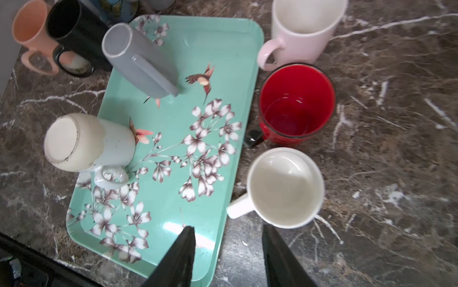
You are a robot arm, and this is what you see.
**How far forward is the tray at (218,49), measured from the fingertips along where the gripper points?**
~295 millimetres

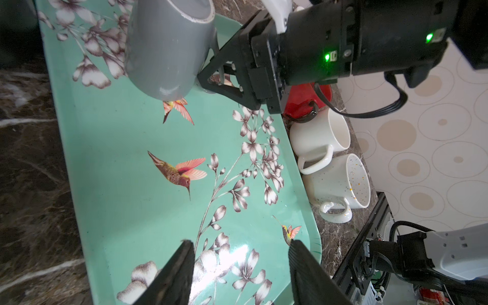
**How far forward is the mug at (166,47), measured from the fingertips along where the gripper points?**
~118 millimetres

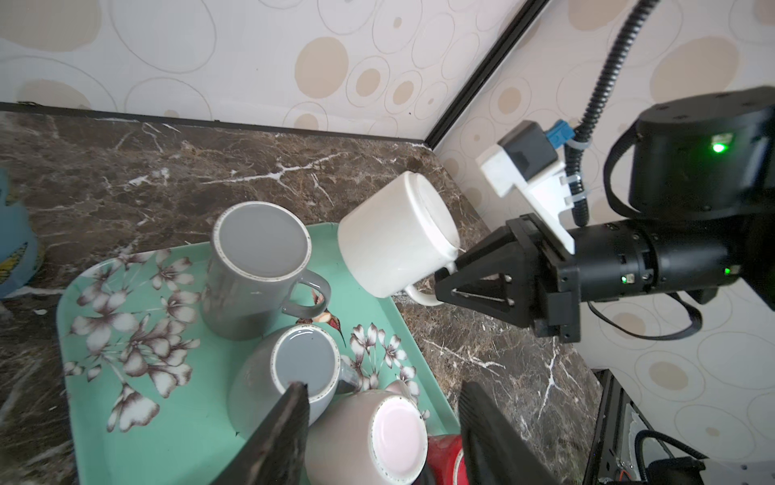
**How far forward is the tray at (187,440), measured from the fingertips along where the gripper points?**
~65 millimetres

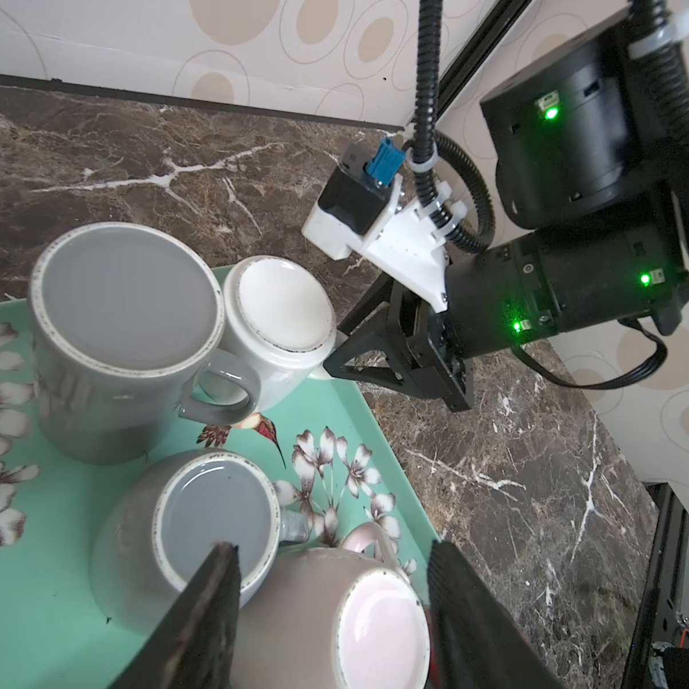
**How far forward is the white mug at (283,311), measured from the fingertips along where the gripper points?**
~169 millimetres

